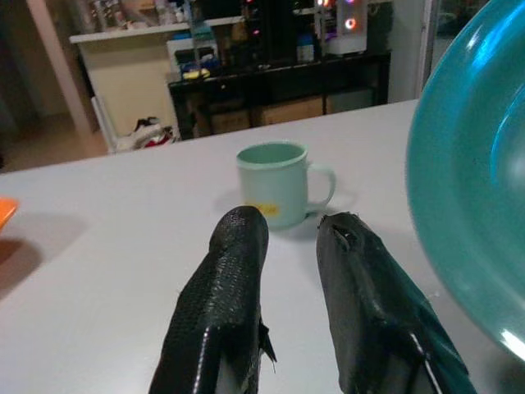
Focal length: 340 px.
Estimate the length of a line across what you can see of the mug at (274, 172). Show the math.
Physical size ≈ 11.2 cm
Edge pixels: (248, 146), (315, 214)
Size in the image = √((315 − 248)² + (214 − 146)²) = 95 px
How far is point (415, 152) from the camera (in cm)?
19.3
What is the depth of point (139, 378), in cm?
22.9
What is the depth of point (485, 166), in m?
0.189
